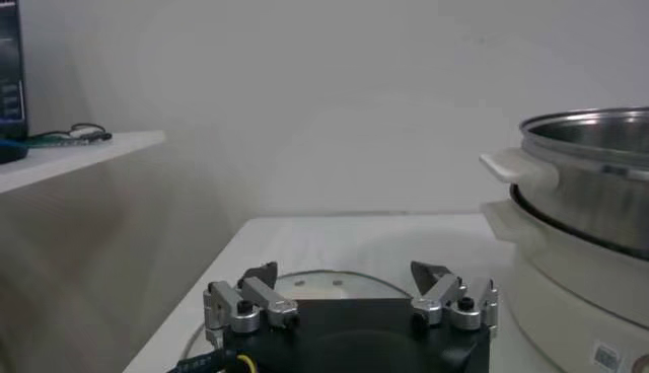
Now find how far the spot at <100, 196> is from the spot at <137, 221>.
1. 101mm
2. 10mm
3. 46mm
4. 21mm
1
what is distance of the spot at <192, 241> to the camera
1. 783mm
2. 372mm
1
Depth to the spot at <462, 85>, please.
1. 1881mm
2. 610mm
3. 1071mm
2
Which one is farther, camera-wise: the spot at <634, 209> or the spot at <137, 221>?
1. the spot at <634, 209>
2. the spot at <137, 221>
2
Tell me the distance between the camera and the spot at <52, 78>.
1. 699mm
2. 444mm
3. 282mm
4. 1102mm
1
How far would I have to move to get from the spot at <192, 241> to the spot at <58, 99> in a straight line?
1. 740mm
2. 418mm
2
